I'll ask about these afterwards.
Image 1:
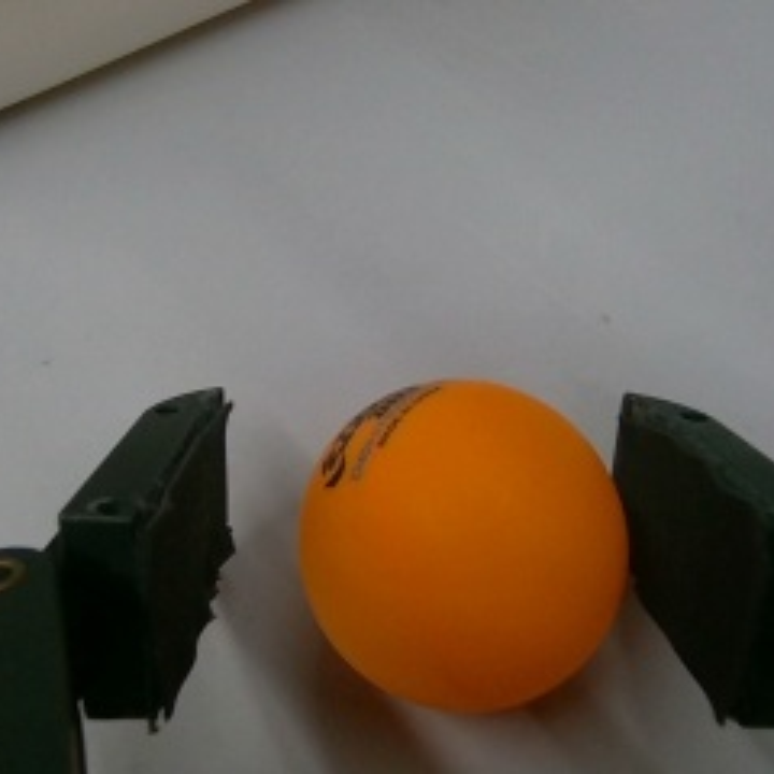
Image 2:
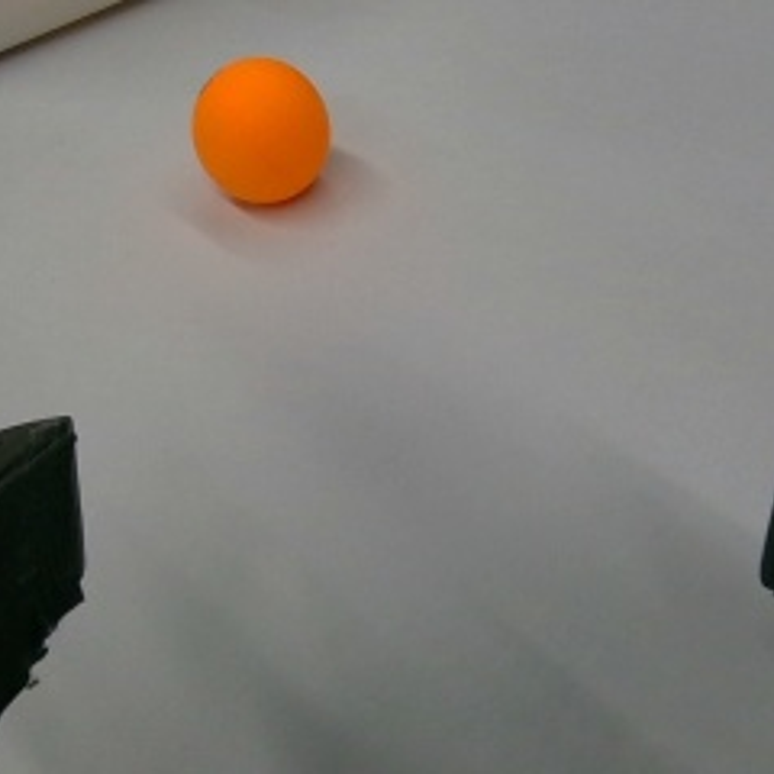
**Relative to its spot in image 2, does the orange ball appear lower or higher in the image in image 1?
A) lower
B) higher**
A

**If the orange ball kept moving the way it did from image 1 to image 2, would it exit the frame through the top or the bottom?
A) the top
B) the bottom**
A

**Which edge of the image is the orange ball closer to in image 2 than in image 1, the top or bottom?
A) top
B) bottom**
A

